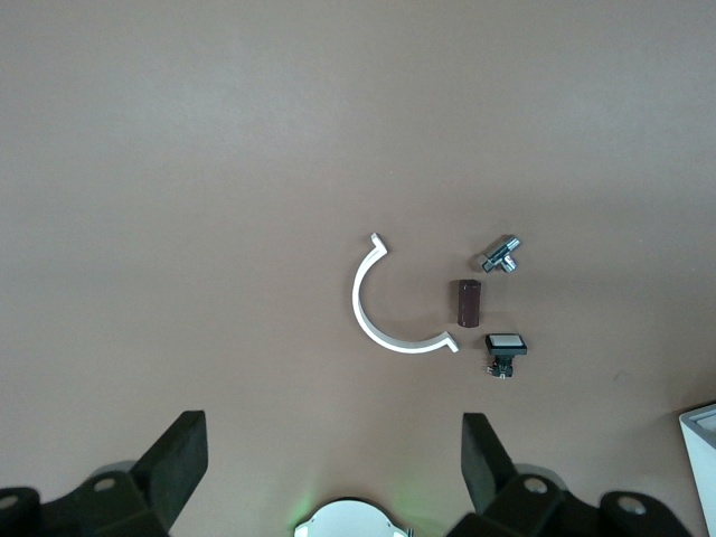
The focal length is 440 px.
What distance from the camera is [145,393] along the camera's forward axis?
67.4 centimetres

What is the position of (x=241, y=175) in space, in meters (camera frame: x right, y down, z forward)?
(-0.159, -0.130, 0.573)

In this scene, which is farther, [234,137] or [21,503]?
[234,137]

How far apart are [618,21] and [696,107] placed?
144mm

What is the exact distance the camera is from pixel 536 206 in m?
0.57

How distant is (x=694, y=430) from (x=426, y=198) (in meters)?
0.49

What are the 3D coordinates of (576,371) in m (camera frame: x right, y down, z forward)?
(0.314, 0.144, 0.629)

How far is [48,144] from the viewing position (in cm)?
57.4

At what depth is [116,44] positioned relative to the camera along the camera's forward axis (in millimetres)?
535

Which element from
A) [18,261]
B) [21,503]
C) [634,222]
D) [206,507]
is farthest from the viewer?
[206,507]

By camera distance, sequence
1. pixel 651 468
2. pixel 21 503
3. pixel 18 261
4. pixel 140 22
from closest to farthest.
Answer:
pixel 21 503 → pixel 140 22 → pixel 18 261 → pixel 651 468

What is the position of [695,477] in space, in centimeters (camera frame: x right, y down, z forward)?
(50.0, 30.6, 64.6)

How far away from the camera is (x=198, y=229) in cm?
59.7

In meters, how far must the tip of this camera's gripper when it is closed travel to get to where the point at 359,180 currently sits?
0.44

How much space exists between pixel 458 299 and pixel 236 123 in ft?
1.24

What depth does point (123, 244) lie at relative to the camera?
60.8cm

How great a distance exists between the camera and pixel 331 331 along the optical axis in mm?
629

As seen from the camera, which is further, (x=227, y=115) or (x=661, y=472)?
(x=661, y=472)

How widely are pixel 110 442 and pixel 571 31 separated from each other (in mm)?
888

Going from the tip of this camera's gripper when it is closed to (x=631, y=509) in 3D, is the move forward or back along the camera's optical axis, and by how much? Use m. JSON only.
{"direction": "back", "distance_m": 0.071}

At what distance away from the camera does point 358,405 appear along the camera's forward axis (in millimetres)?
661

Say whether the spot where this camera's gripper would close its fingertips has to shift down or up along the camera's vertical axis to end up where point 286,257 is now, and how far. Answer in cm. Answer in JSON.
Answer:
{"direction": "up", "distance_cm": 8.4}

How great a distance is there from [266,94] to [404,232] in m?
0.25

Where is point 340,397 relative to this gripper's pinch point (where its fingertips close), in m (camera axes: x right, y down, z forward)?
(-0.021, 0.127, 0.495)

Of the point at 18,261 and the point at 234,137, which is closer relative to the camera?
the point at 234,137

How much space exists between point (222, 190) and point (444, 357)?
1.279 feet

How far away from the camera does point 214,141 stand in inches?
22.16
